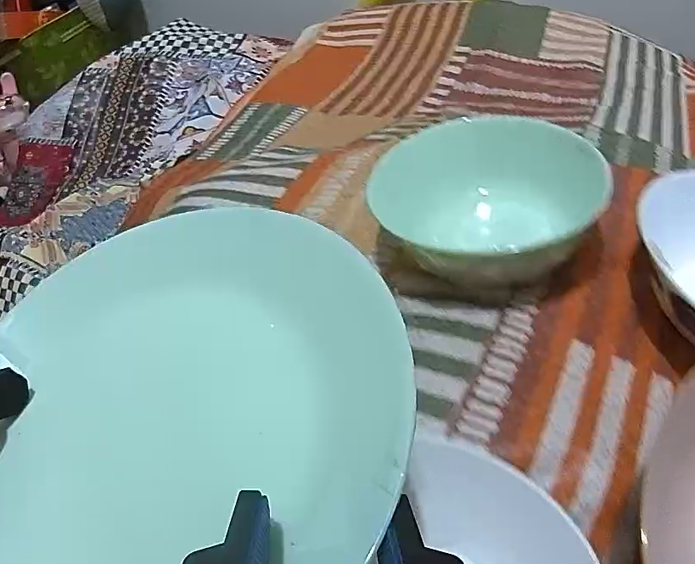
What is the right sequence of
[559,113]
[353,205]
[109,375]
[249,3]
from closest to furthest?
[109,375] < [353,205] < [559,113] < [249,3]

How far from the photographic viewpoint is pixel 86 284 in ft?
0.626

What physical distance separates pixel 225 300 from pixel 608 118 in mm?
465

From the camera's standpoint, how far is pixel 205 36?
0.904m

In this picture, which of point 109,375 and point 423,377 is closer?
point 109,375

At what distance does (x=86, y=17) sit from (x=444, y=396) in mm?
1674

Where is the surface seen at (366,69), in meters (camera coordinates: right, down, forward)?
(0.028, -0.295, 0.684)

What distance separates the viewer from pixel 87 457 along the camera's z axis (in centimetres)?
15.0

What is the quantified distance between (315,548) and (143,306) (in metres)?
0.115

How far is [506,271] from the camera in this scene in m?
0.264

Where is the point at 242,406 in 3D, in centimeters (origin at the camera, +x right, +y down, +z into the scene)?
(-3.1, 3.6, 14.8)

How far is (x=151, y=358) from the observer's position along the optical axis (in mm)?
169

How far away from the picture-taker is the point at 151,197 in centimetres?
53.2

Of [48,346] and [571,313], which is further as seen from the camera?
[571,313]

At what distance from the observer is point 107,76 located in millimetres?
866

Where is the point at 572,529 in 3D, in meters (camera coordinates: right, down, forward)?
(0.089, 0.091, 0.173)

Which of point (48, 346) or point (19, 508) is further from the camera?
point (48, 346)

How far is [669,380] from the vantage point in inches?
9.30

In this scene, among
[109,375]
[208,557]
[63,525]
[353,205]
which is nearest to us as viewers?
[208,557]

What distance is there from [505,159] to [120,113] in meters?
0.768

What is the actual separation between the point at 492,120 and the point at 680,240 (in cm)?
14.7

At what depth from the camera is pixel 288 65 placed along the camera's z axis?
0.727 meters

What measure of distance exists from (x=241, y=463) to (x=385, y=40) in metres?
0.709
